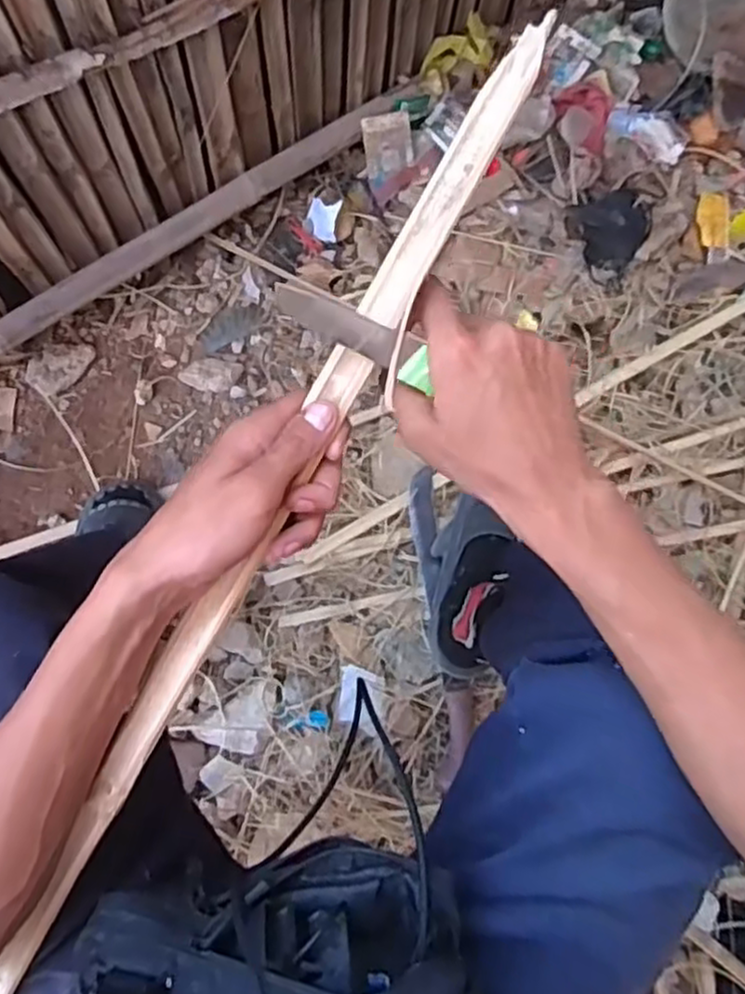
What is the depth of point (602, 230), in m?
1.019
